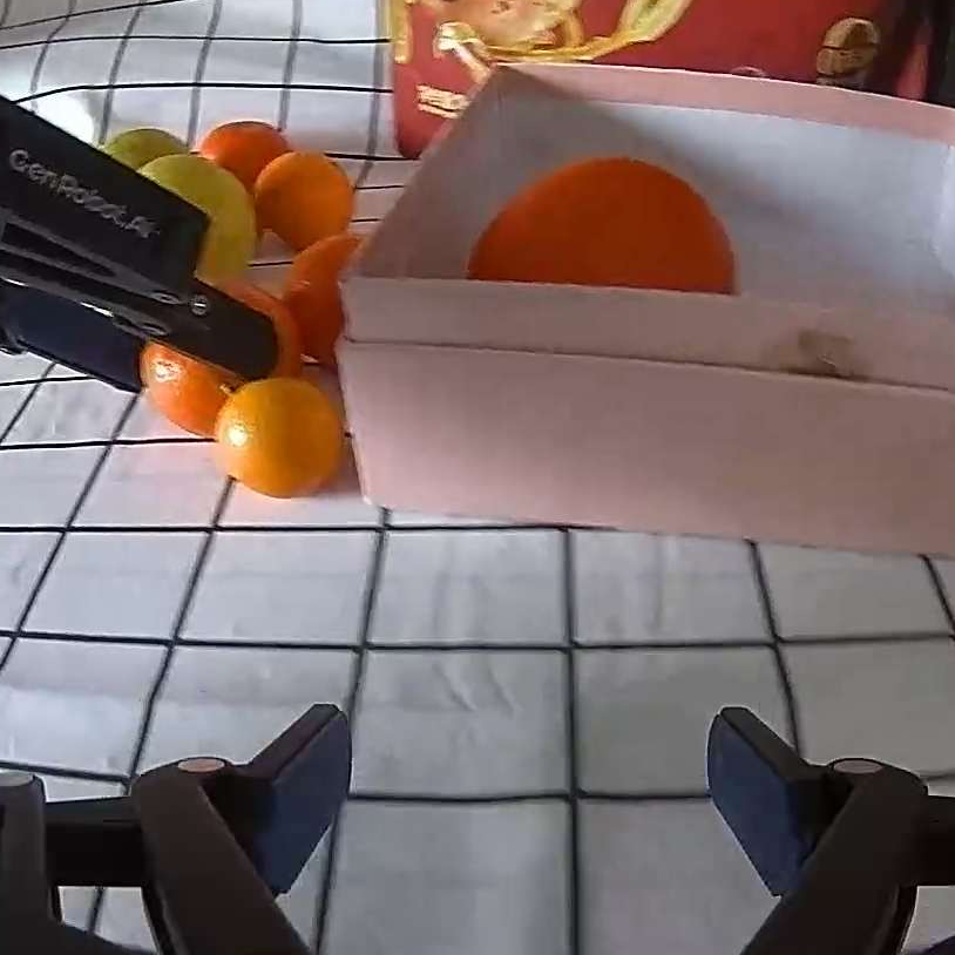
**Where is the pink box at (x=923, y=368) relative to the tangerine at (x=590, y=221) in the image, left or right? Return JSON.**
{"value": "right"}

**To reach the tangerine, which vertical direction in the picture must the small orange fruit at (x=278, y=432) travel? Return JSON.**
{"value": "up"}

**Is the small orange fruit at (x=278, y=432) less than 7.8 centimetres wide? Return JSON.**
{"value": true}

**Moving the tangerine horizontally to reach the small orange fruit at (x=278, y=432): right or left? Return JSON.**
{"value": "left"}

**Judging by the image, which way, down or up, should the pink box at (x=923, y=368) go to reach the tangerine? Return JSON.**
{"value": "up"}

